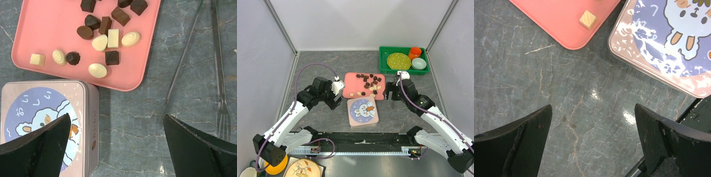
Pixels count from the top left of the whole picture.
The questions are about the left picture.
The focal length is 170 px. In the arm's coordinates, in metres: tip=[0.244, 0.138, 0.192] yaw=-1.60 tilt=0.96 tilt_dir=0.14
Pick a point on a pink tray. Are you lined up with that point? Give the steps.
Pink tray: pixel (47, 23)
Where the gripper would land if lowered straight down: (138, 112)
Offset right in the image ≈ -0.202 m
Offset up in the image ≈ 0.200 m
Image right, in the arm's axes = (cos(yaw), sin(yaw)) = (cos(-1.60), sin(-1.60)) = (-0.029, -1.000)
Image up, in the arm's axes = (-sin(yaw), cos(yaw)) = (1.000, -0.029)
Move = offset right × image right + offset up × image up = -0.202 × (-0.029, -1.000) + 0.200 × (1.000, -0.029) = (0.206, 0.196) m
New position = tip + move = (0.244, 0.138) + (0.206, 0.196) = (0.450, 0.334) m
Distance to move = √(0.206² + 0.196²) = 0.284 m
Lined up (within 0.02 m)? 0.284 ≥ 0.02, so no
